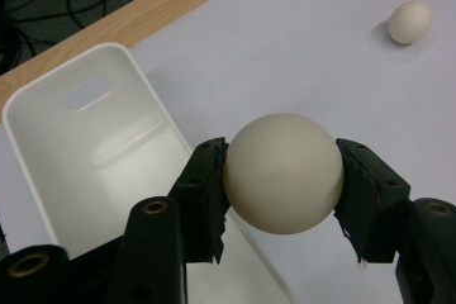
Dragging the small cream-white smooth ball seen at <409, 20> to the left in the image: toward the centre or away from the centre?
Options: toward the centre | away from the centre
toward the centre

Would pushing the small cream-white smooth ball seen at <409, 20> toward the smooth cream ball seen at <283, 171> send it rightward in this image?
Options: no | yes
no

